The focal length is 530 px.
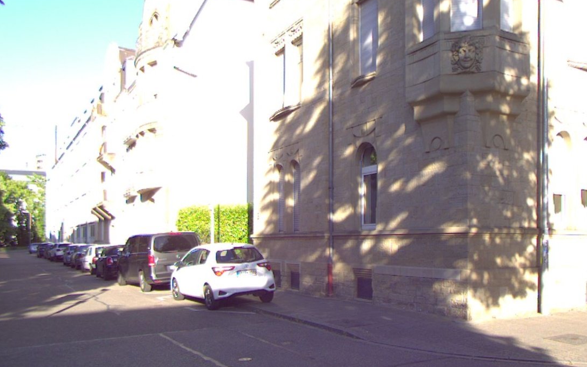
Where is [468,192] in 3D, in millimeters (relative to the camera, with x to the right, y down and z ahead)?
(3380, 171, 10226)

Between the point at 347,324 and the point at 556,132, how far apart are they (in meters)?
6.65

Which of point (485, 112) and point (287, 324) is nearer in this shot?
point (287, 324)

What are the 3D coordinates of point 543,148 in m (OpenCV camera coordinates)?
(5.37, -0.71, 11.42)

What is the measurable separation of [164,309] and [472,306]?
6.75 m

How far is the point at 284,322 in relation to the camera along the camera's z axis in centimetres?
1006

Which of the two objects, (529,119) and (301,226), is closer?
(529,119)

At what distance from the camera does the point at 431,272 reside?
10728 millimetres

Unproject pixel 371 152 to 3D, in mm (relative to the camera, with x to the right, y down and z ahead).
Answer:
(2021, -761, 13958)

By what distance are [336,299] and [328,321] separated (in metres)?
3.18

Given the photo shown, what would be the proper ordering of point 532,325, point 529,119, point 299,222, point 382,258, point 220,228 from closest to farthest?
point 532,325, point 529,119, point 382,258, point 299,222, point 220,228

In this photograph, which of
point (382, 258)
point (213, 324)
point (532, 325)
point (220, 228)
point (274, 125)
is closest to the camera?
point (532, 325)

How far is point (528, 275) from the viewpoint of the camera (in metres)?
10.9

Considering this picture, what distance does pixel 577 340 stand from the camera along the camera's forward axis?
7931 millimetres

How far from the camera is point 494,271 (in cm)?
1041

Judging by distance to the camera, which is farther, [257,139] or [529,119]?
[257,139]

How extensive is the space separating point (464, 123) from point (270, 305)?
5.63m

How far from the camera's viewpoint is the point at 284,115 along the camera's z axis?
54.0ft

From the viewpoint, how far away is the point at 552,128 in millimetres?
11768

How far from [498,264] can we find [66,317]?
912cm

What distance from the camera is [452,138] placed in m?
10.5

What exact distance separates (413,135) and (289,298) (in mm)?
4793

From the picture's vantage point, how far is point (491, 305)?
1025cm
